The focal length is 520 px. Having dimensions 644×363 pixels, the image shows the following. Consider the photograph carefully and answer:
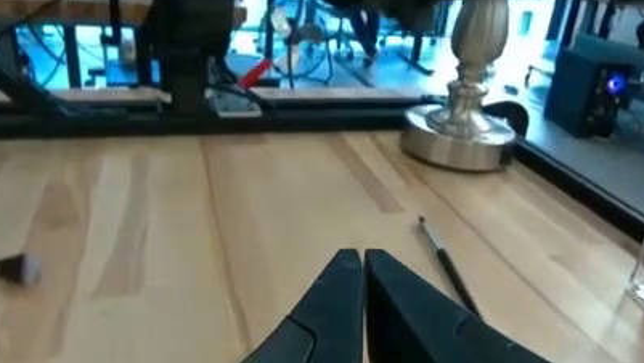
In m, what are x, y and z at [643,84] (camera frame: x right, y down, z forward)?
(2.016, -0.610, 3.262)

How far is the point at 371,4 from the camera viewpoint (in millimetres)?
330

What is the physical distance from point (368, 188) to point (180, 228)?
0.598 ft

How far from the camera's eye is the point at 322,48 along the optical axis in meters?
4.12

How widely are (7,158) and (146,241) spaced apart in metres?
0.21

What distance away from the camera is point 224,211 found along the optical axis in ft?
1.45

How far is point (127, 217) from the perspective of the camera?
420mm

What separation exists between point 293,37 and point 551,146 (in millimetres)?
1968

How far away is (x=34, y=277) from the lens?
0.34 metres

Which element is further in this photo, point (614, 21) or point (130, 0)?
point (614, 21)

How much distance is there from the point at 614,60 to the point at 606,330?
332.4 cm

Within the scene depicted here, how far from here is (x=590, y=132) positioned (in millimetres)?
3302

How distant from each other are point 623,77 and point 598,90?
0.582 feet

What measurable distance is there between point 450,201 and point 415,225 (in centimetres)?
6.5

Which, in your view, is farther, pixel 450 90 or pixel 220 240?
pixel 450 90

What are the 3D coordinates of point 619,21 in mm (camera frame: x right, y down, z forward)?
(2062, -1109, 3610)

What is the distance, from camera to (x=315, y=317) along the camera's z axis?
0.07 meters

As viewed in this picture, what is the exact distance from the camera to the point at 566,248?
0.43 m

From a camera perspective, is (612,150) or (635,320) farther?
(612,150)

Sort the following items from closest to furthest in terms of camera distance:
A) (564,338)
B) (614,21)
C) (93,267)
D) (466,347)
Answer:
(466,347)
(564,338)
(93,267)
(614,21)

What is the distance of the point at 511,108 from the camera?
26.24 inches

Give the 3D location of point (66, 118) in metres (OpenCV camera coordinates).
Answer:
(-0.269, -0.067, 0.549)

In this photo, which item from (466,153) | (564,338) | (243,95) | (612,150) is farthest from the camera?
(612,150)
